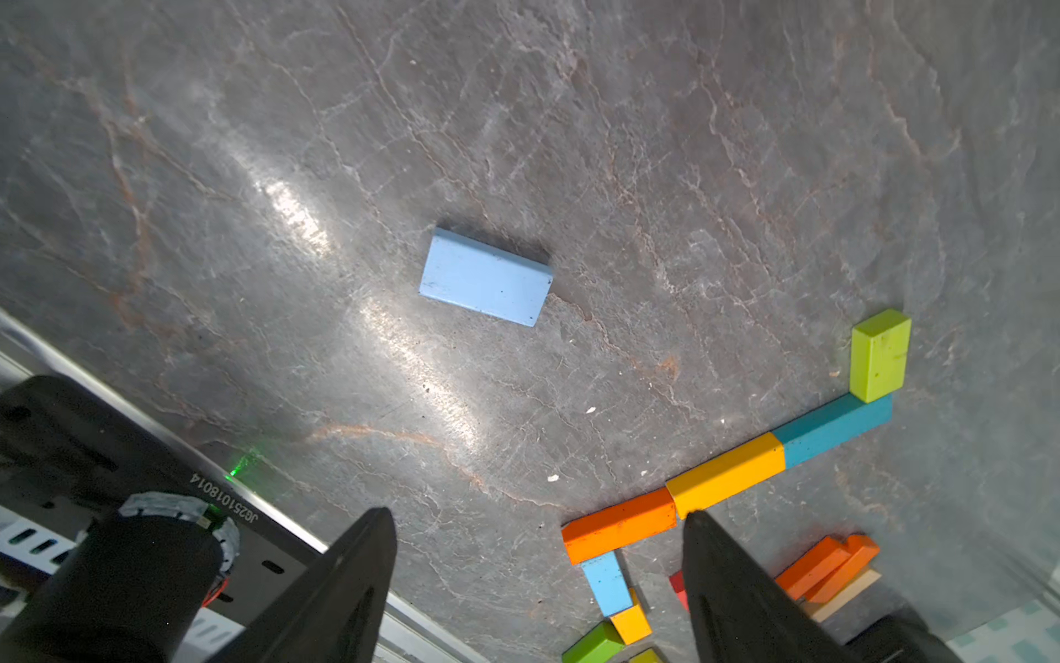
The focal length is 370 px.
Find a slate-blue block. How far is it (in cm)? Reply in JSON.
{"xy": [476, 277], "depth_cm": 17.5}
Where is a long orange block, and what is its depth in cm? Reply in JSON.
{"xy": [631, 521], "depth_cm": 28.0}
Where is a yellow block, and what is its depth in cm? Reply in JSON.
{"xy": [745, 466], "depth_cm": 27.7}
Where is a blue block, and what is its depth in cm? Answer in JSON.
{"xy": [602, 569], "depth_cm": 30.0}
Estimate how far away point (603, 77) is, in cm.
16.2
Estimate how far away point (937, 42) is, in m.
0.183
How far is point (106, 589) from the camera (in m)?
0.175
